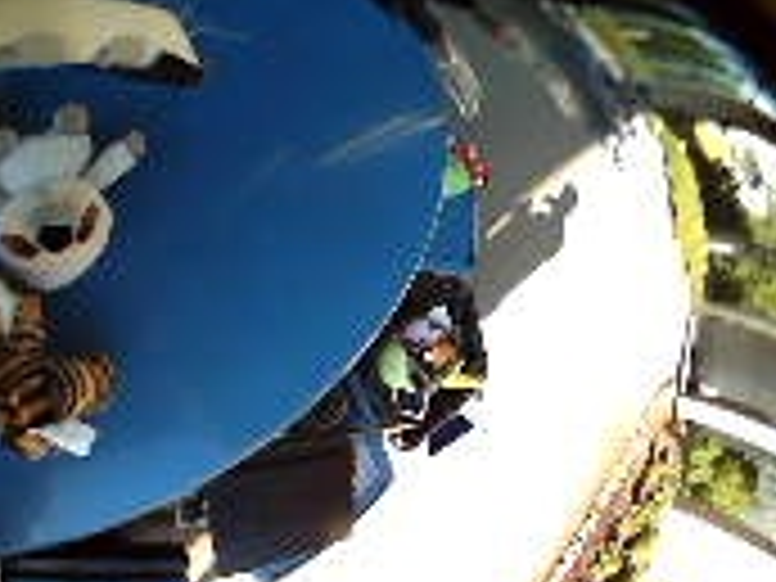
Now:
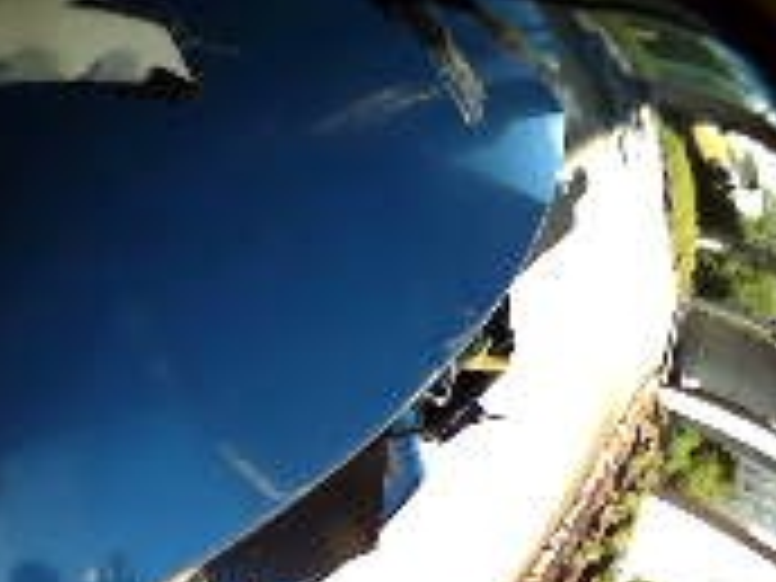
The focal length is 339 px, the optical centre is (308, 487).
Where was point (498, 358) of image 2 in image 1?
[474, 376]
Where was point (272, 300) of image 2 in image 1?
[217, 369]
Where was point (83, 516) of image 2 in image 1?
[142, 455]
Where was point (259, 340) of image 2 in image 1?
[212, 386]
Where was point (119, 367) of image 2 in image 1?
[159, 398]
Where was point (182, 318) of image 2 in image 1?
[181, 380]
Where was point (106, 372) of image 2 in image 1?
[154, 400]
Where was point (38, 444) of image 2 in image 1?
[128, 425]
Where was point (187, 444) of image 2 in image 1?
[184, 428]
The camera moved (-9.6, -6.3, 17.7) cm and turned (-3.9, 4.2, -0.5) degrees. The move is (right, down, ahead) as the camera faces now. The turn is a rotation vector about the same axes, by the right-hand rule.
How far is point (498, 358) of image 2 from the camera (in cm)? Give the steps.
In image 1: (474, 376)
Lens distortion: too large to triangulate
Depth ≈ 97.6 cm
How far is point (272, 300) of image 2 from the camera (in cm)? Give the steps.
In image 1: (217, 369)
Lens distortion: too large to triangulate
Depth ≈ 12.0 cm
